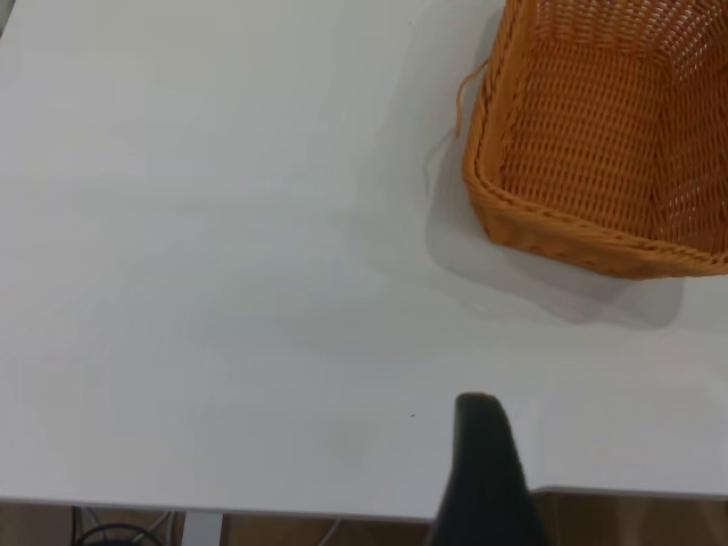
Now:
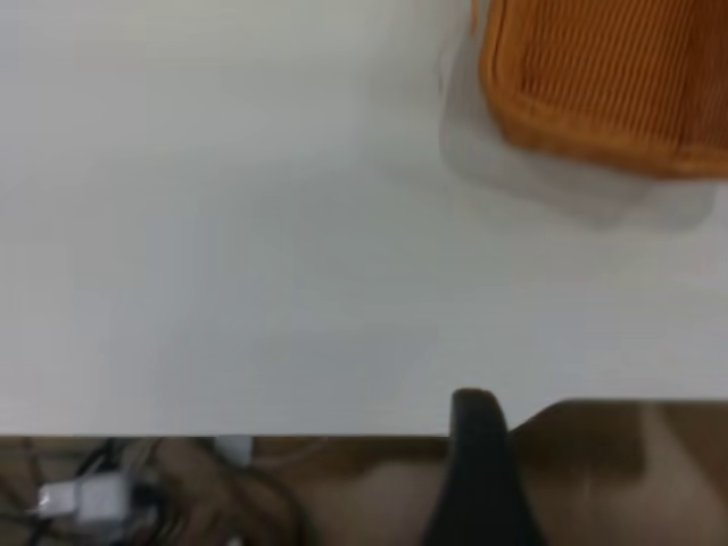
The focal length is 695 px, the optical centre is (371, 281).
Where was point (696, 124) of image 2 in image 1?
[663, 229]
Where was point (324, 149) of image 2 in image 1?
[317, 238]
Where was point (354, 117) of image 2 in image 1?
[346, 211]
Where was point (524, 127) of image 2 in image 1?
[505, 218]
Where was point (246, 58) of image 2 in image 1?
[248, 156]
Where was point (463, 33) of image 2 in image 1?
[448, 144]
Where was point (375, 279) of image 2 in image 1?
[362, 360]
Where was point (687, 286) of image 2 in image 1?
[663, 378]
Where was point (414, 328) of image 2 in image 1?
[398, 408]
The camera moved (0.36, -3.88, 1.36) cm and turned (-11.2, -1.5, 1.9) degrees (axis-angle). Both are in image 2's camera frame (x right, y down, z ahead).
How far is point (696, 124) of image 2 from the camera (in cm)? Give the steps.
Match in image 1: (663, 229)
Lens distortion: small
Without the rotation = (663, 229) rotated by (11.2, 1.5, -1.9) degrees = (692, 76)
Shift in y = 76 - 124 = -48 px
Pixels from centre = 76 - 281 = -205 px
Depth = (focal length * move down - pixels from centre * move ahead) / shift = (695 * (-3.88) - (-205) * 1.36) / (-48) = (-2696.6 - (-278.8)) / (-48) = -2417.8 / (-48) = 50.4 cm
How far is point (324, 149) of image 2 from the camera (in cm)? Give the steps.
Match in image 1: (317, 238)
Lens distortion: small
Without the rotation = (317, 238) rotated by (11.2, 1.5, -1.9) degrees = (330, 100)
Shift in y = 100 - 149 = -49 px
Pixels from centre = 100 - 281 = -181 px
Depth = (focal length * move down - pixels from centre * move ahead) / shift = (695 * (-3.88) - (-181) * 1.36) / (-49) = (-2696.6 - (-246.16)) / (-49) = -2450.44 / (-49) = 50.0 cm
